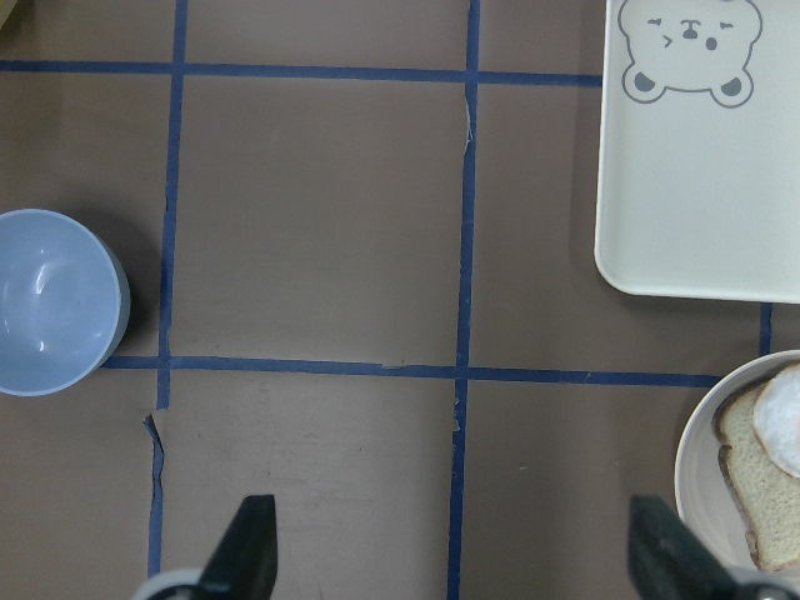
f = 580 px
- Guess how far the egg is from the lens. Roughly is fine.
- roughly 44 centimetres
- how far is the plate at (706, 509) away from the gripper tips
Roughly is fine.
- roughly 39 centimetres
- How far off is the bread from whoever took this picture? Roughly is fine.
- roughly 44 centimetres
- Is the egg positioned to the left or right of the gripper in this frame?
- right
